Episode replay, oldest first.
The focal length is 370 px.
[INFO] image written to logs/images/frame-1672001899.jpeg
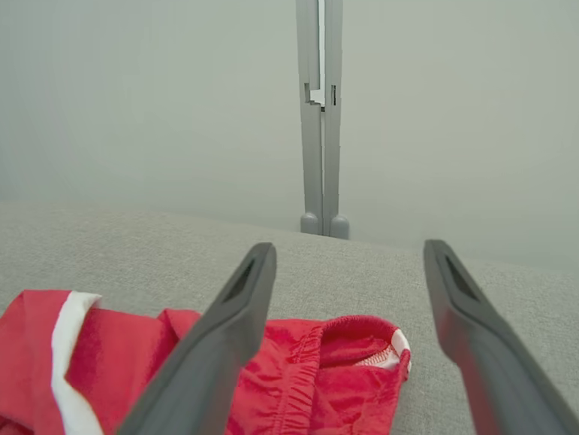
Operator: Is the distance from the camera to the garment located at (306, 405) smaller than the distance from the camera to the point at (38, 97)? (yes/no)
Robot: Yes.
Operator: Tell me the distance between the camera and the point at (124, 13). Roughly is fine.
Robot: 751 mm.
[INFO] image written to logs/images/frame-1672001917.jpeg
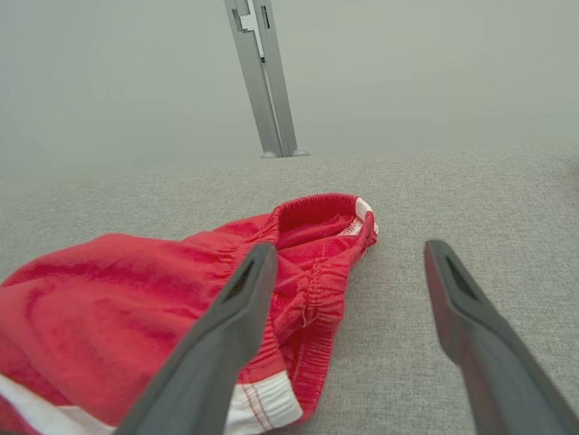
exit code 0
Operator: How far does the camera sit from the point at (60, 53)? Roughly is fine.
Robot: 756 mm.
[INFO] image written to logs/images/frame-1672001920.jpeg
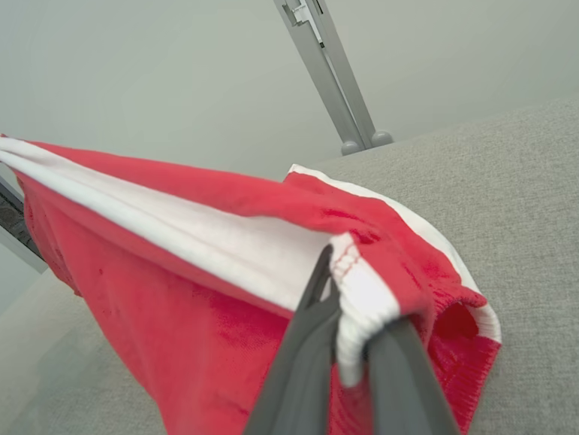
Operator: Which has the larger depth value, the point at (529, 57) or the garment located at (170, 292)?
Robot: The point at (529, 57).
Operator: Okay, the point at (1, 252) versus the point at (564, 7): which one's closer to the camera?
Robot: The point at (564, 7).
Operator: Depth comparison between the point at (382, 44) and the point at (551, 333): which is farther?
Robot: The point at (382, 44).
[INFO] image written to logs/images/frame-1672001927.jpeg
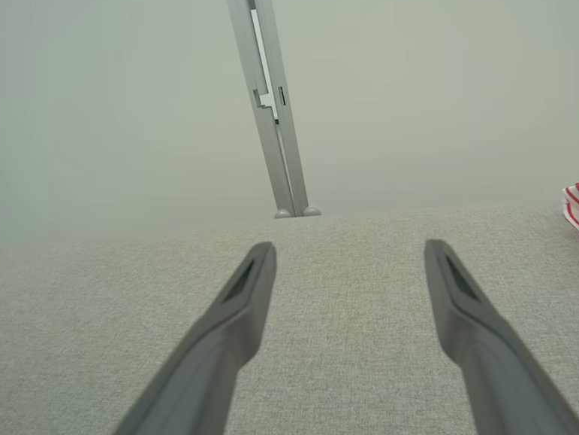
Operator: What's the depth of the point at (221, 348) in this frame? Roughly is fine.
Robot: 79 mm.
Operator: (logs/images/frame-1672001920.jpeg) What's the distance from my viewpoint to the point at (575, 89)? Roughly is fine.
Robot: 540 mm.
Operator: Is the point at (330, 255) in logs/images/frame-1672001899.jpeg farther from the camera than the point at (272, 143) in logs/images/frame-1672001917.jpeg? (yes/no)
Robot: No.
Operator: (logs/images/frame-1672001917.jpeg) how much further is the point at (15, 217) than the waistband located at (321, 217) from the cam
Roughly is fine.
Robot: 143 mm.
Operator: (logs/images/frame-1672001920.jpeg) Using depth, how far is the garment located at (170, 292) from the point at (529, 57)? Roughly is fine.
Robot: 629 mm.
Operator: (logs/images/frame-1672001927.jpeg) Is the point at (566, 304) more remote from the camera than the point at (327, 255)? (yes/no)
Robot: No.
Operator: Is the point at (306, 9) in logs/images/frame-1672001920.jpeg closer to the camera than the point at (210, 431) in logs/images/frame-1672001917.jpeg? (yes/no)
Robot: No.
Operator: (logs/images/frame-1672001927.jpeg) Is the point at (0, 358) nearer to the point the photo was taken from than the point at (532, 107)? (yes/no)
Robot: Yes.
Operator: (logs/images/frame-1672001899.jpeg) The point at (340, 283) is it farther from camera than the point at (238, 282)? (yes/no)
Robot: Yes.
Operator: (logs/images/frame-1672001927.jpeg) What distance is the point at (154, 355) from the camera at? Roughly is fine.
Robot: 302 mm.
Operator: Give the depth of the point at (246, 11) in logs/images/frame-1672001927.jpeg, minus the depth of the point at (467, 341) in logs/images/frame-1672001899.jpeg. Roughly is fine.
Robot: 617 mm.
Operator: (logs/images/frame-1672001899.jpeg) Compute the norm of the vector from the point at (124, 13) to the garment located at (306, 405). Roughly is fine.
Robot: 813 mm.
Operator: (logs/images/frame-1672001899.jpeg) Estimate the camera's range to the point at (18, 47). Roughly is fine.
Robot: 878 mm.
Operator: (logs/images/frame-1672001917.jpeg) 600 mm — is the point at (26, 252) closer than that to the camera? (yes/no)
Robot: Yes.
